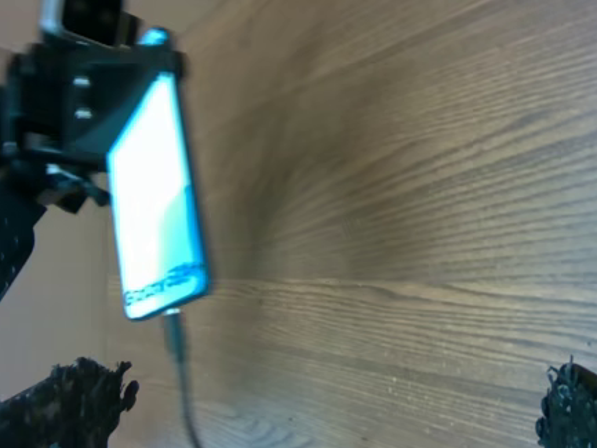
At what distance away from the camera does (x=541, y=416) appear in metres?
0.289

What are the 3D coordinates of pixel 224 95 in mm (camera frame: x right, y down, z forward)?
(-99, -173, 614)

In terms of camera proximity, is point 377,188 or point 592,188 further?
point 377,188

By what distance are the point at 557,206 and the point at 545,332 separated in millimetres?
86

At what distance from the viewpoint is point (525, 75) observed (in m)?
0.304

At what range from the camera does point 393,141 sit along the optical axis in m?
0.392

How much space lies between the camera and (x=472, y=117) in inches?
13.19

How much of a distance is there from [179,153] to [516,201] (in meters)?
0.228

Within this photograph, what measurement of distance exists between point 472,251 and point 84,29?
0.315 m

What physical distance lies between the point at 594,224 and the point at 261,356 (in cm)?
38.3

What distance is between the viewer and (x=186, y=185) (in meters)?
0.232

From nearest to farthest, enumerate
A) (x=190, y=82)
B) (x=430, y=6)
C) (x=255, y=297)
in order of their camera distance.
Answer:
(x=430, y=6) < (x=255, y=297) < (x=190, y=82)

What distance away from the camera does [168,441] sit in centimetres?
71.4

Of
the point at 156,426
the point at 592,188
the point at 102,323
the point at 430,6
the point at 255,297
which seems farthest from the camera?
the point at 102,323

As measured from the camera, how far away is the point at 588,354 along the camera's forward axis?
269 mm

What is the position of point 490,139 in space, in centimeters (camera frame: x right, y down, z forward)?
(14.3, -6.3, 32.3)

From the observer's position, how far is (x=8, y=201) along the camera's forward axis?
32.2 centimetres

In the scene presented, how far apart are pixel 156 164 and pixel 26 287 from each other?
761 millimetres

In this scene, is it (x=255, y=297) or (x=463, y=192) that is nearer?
(x=463, y=192)

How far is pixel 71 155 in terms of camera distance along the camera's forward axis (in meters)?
0.285

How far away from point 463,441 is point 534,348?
3.81 inches

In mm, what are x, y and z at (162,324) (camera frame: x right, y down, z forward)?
(-217, 162, 740)

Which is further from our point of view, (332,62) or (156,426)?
(156,426)
